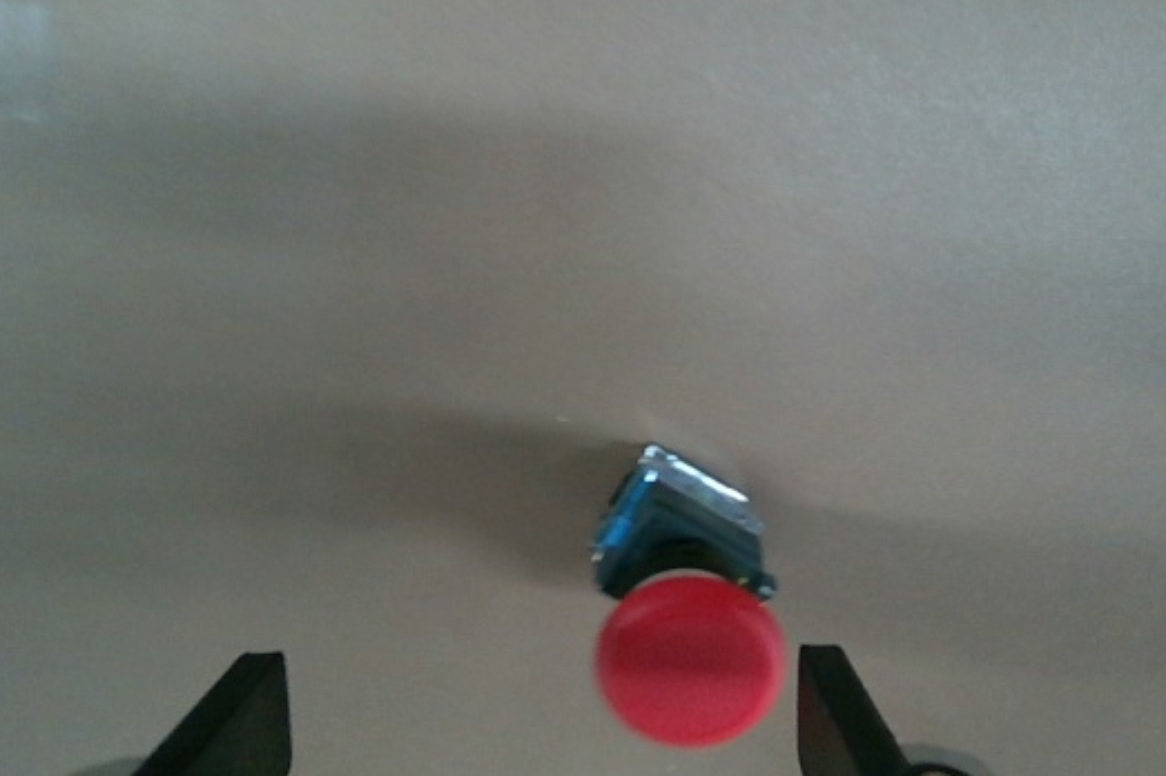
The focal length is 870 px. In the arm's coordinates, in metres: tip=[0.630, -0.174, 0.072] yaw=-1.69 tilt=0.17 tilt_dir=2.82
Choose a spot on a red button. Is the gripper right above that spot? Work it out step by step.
Red button: pixel (687, 650)
Where the gripper would land: (574, 492)
Error right in the image ≈ 0.026 m
Error up in the image ≈ -0.001 m
Image right, in the arm's axes = (cos(yaw), sin(yaw)) = (cos(-1.69), sin(-1.69)) = (-0.119, -0.993)
Image up, in the arm's axes = (-sin(yaw), cos(yaw)) = (0.993, -0.119)
Move = error right * image right + error up * image up = 0.026 * (-0.119, -0.993) + (-0.001) * (0.993, -0.119) = (-0.004, -0.026) m
Target = tip + move = (0.630, -0.174) + (-0.004, -0.026) = (0.626, -0.200) m
Length of the move = sqrt((-0.004)^2 + (-0.026)^2) = 0.026 m
Lined up (within 0.02 m)? 0.026 >= 0.02, so no
